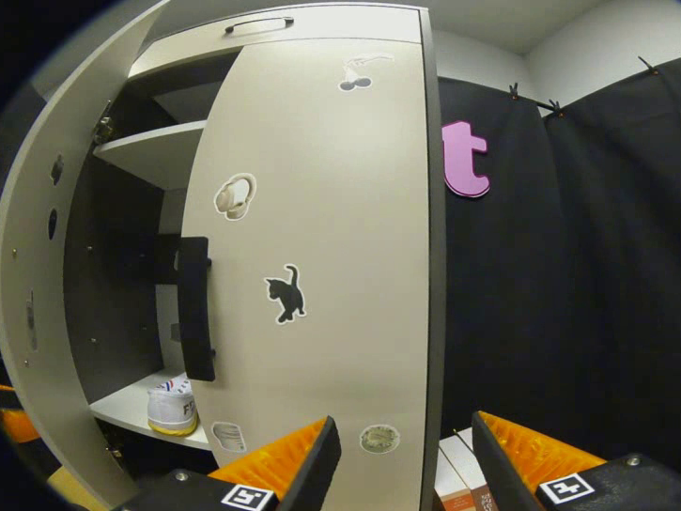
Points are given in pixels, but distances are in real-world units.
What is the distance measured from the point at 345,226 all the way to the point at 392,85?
19.8 centimetres

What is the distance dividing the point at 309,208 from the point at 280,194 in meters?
0.03

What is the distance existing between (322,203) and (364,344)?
151 millimetres

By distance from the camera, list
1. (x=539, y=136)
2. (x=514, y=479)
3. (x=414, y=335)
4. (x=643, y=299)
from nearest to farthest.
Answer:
(x=514, y=479) → (x=414, y=335) → (x=643, y=299) → (x=539, y=136)

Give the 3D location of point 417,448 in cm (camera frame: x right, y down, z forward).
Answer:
(7.2, 23.1, 24.7)

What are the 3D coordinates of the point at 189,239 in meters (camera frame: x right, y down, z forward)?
(-0.132, -0.018, 0.236)

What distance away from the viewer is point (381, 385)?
255 mm

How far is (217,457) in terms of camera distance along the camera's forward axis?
0.25 m

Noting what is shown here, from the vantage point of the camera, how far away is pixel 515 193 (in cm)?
68.6

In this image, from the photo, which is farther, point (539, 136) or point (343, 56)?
point (539, 136)

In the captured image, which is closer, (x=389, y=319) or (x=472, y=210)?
(x=389, y=319)

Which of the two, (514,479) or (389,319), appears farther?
(389,319)

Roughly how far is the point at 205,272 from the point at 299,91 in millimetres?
238

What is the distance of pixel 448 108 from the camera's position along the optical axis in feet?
2.37

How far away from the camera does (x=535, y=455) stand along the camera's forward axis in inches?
2.81

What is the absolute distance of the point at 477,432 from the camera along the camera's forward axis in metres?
0.11

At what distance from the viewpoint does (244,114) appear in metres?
0.29

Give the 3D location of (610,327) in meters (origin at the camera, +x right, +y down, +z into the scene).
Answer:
(0.709, 0.207, 0.533)

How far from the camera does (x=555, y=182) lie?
0.73 meters

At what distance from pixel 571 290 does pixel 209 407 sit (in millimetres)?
886

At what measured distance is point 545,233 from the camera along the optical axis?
2.216 ft

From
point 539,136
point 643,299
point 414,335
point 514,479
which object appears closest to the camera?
point 514,479

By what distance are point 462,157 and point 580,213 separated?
0.44 m
